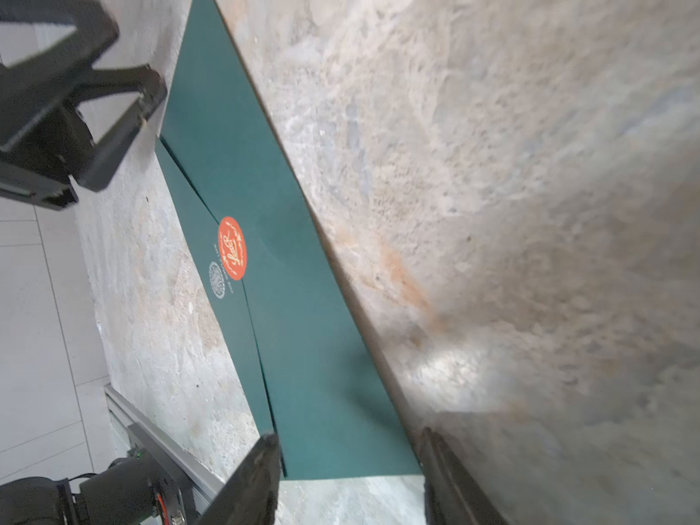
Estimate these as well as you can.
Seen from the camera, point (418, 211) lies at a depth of 8.9 cm.
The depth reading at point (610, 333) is 6.2 cm.
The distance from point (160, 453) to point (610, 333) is 39.1 cm.
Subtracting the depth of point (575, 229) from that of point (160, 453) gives 23.5 cm.
